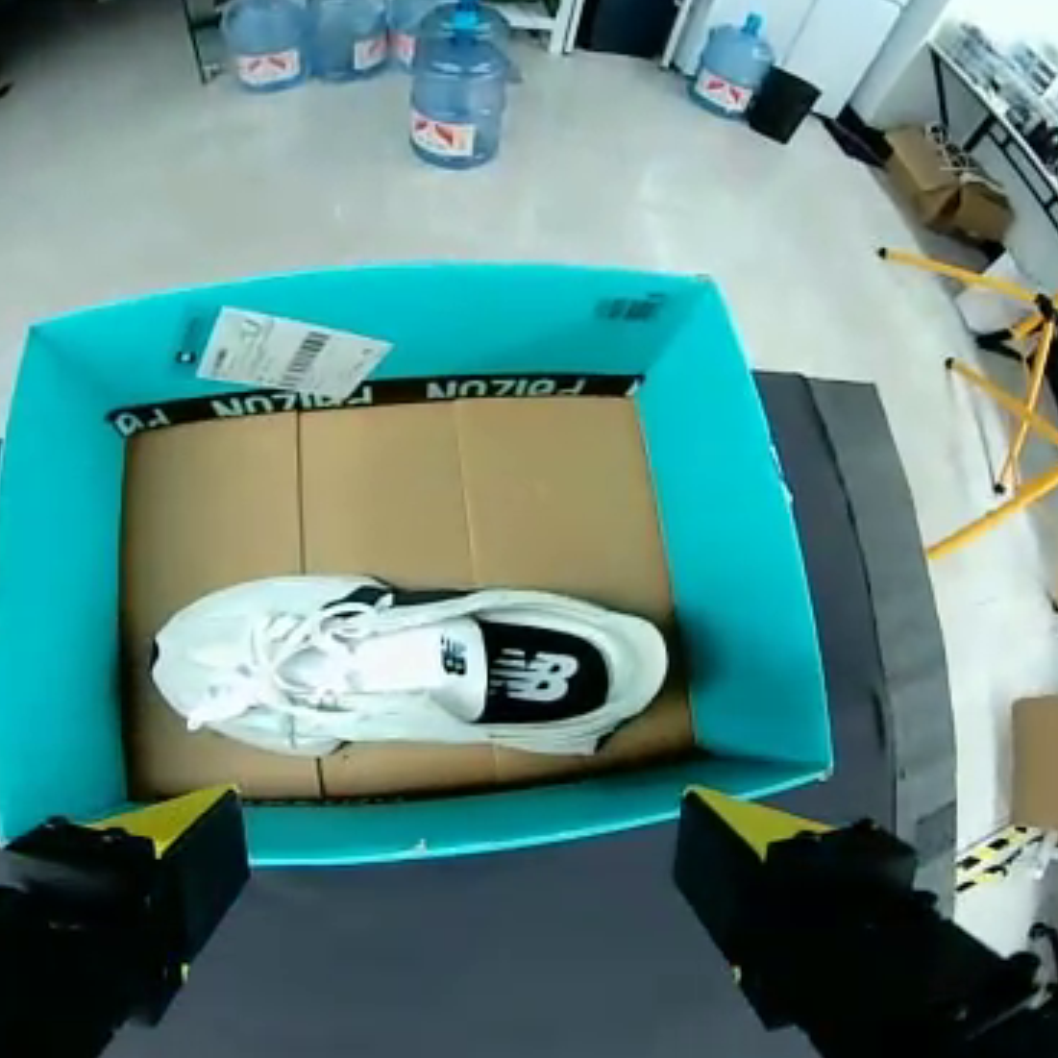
Q1. If the robot clears objects from right to left in the image, which does it pick first, the shoebox seen at x=546, y=428 or the paper tag seen at x=258, y=350?
[A] the paper tag
[B] the shoebox
A1. [B] the shoebox

Q2. Going from the top of the image toward the bottom, which do you get to later: the shoebox seen at x=546, y=428 or the white shoe seen at x=301, y=667?
[A] the shoebox
[B] the white shoe
A2. [B] the white shoe

Q3. If I want a cropped picture showing the white shoe seen at x=301, y=667 without the shoebox seen at x=546, y=428, should I cut from the left or right side?
[A] left
[B] right
A3. [B] right

